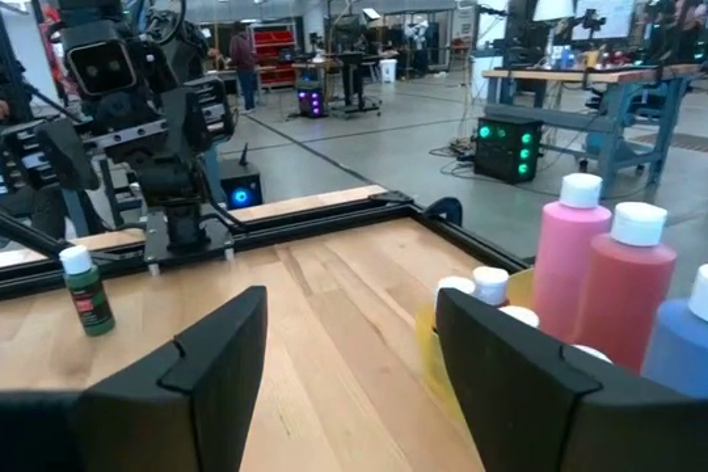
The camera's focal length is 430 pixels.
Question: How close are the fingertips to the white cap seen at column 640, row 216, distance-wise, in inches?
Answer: Approx. 10.4 in.

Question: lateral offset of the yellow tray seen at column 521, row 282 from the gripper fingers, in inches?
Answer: Right 7.2 in.

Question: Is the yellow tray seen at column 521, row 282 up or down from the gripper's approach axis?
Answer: Down.

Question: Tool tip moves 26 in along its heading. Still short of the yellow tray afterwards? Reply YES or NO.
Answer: NO.

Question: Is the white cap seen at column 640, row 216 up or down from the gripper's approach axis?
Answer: Down.

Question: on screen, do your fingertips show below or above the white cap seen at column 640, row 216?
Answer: Below.

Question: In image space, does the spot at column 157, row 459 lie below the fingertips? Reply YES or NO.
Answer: YES.

